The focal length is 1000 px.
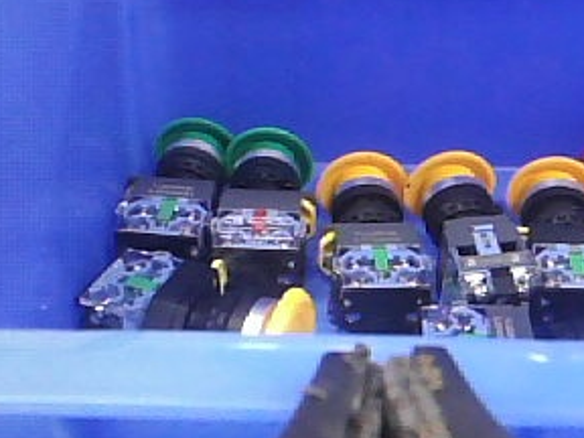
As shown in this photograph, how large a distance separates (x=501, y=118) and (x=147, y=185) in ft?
0.519

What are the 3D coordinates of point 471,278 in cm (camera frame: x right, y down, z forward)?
(6.4, 2.1, 35.1)

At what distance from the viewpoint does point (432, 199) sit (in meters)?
0.390

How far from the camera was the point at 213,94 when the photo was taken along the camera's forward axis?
0.442 metres

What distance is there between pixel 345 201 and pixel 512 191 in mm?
72

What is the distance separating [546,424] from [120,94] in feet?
0.993

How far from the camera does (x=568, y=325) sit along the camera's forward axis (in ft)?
1.122

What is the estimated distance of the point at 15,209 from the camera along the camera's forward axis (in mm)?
300

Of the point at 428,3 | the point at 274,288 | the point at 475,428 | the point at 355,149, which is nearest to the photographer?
the point at 475,428

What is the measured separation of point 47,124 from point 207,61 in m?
0.121

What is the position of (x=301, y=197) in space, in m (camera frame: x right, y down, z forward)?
(0.004, -0.008, 0.397)

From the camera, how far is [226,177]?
0.417 m

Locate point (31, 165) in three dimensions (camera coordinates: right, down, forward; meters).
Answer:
(-0.079, -0.016, 0.312)

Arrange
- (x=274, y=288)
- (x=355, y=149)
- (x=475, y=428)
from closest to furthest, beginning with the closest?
(x=475, y=428), (x=274, y=288), (x=355, y=149)

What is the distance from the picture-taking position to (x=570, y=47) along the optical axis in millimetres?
417

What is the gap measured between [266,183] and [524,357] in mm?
278

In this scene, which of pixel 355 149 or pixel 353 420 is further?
pixel 355 149

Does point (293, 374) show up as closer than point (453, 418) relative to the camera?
No

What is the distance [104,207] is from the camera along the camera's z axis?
0.382 metres

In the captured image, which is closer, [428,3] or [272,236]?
[272,236]

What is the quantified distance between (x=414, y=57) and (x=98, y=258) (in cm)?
15.7

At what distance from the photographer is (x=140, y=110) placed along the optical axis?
423mm

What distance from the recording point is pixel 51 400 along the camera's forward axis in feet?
0.419
